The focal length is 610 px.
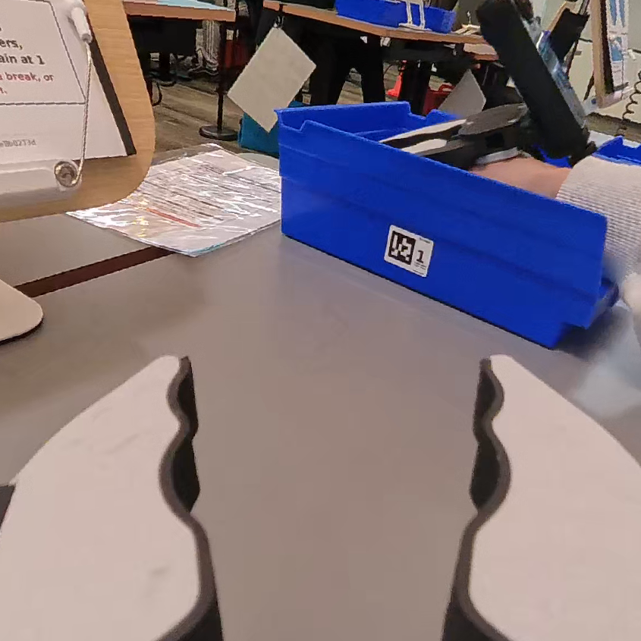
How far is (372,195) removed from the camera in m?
0.498

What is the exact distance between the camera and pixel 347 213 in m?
0.520

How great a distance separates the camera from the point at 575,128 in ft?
1.486

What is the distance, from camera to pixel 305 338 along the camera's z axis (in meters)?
0.411

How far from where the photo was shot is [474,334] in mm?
454

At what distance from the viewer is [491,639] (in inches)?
2.48

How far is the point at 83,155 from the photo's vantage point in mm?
322

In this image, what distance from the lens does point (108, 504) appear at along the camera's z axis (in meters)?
0.084

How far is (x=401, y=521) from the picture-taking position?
27.0cm
